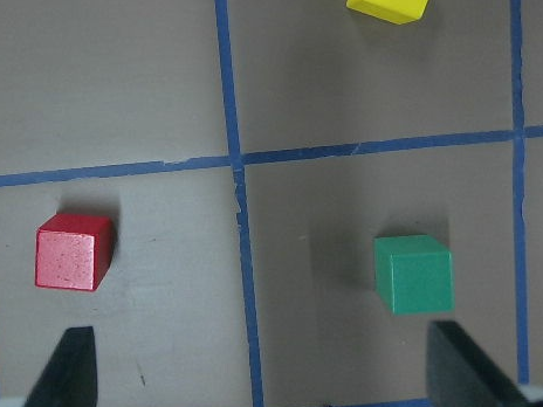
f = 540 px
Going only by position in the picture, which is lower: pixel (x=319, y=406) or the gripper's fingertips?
pixel (x=319, y=406)
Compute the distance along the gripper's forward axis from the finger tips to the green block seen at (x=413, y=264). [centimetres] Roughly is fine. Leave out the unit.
26
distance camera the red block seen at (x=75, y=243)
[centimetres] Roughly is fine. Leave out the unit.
42
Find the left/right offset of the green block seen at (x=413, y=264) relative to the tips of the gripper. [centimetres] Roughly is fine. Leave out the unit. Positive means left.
-14
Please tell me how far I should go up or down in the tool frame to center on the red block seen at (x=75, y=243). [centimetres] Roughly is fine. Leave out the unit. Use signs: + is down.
5
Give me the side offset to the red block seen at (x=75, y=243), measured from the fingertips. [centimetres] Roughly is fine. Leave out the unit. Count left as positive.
12
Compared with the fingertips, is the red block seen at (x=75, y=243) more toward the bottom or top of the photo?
top
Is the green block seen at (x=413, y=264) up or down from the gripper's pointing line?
down
